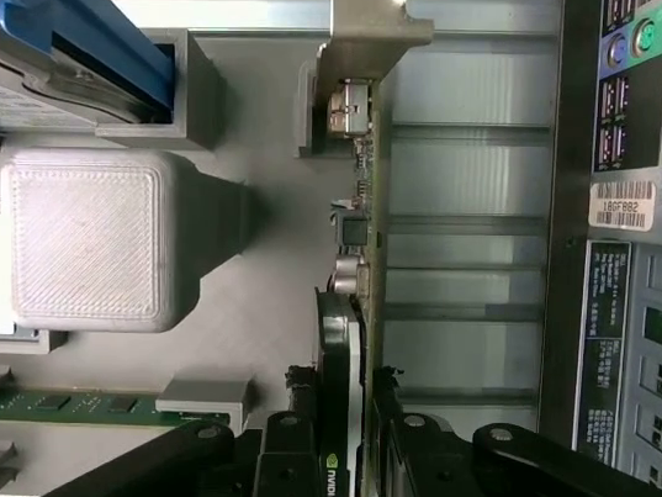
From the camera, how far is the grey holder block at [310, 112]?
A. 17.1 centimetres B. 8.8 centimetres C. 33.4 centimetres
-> A.
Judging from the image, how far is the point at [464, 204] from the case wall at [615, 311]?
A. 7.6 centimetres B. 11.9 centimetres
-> A.
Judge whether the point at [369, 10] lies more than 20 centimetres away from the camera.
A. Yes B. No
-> B.
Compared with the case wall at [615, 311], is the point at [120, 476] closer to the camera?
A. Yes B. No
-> A.
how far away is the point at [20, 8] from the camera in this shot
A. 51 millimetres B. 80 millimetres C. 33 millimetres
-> B.
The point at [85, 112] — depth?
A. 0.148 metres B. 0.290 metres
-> A.
